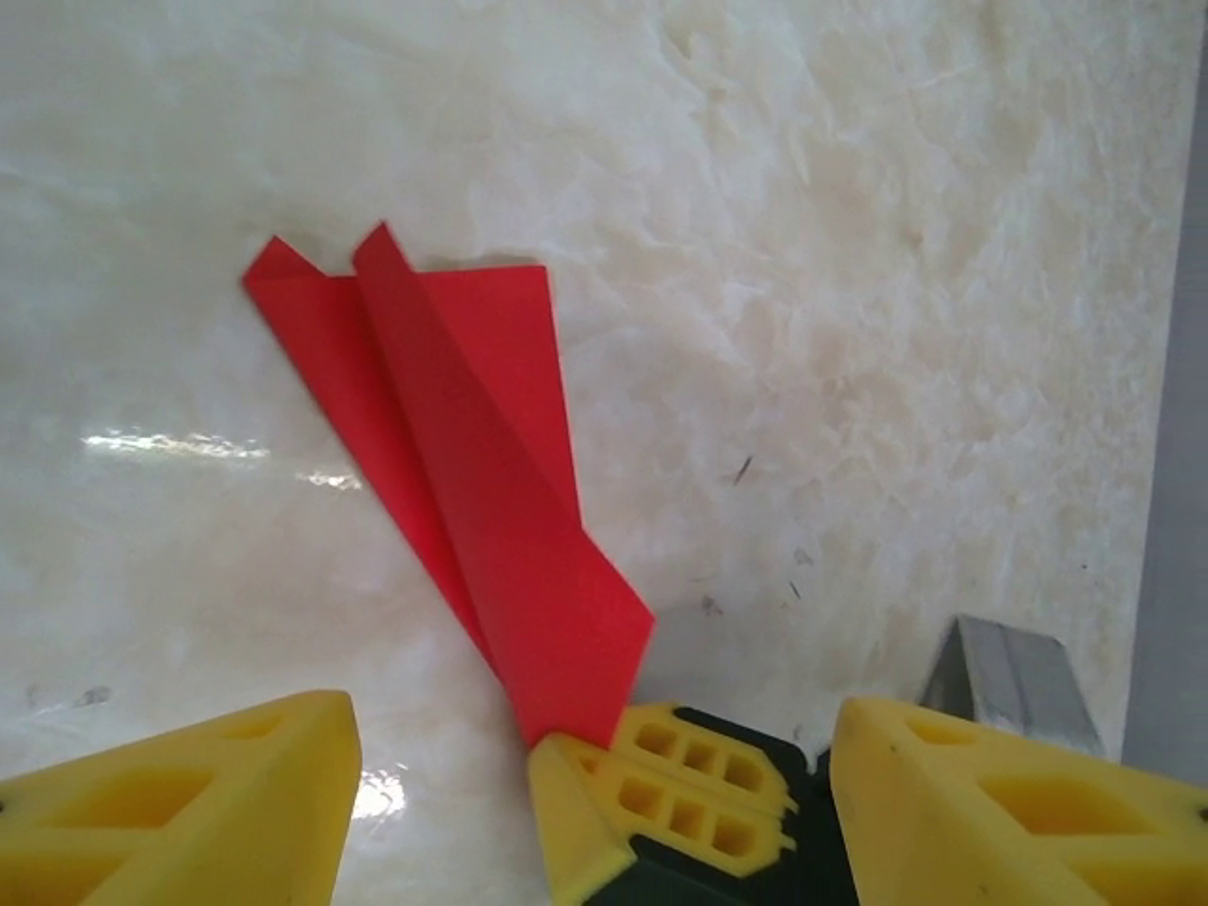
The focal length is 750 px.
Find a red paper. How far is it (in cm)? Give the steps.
Position in the image: (429, 369)
Edge pixels: (370, 239), (636, 669)
Size in pixels = √((636 − 370)² + (669 − 239)²) = 506 px
Physical size ≈ 12.4 cm
Depth = focal length × physical size / size in pixels = 750 × 12.4 / 506 = 18.4 cm
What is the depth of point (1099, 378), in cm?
47.6
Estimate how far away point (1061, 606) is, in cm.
46.0
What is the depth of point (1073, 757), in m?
0.07
